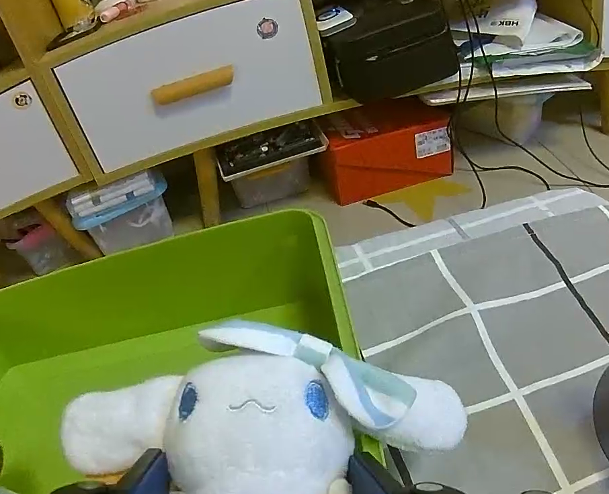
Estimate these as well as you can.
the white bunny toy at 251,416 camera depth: 113 millimeters
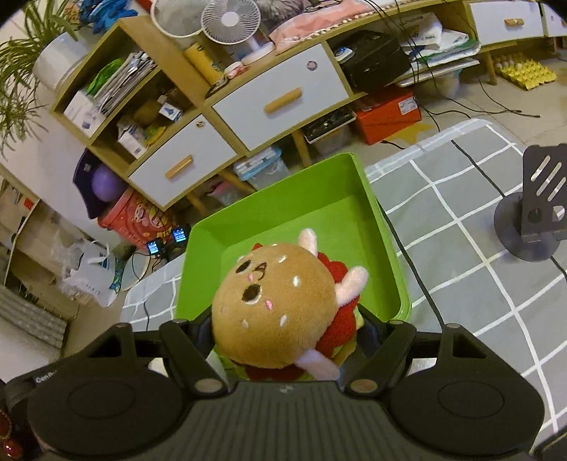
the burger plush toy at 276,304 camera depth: 86 millimeters
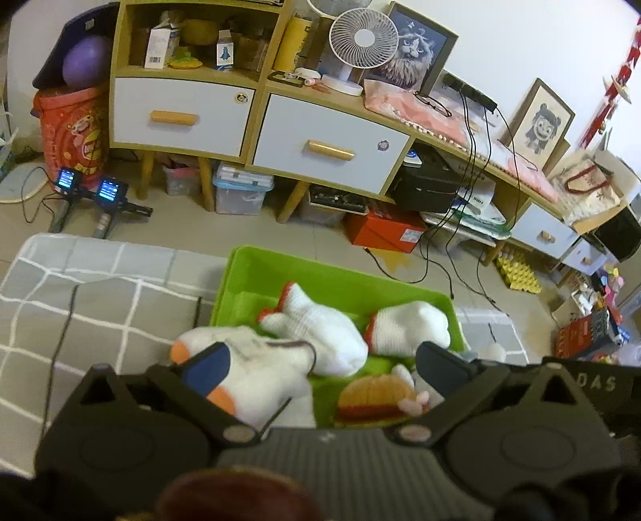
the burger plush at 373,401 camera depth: 214 millimeters
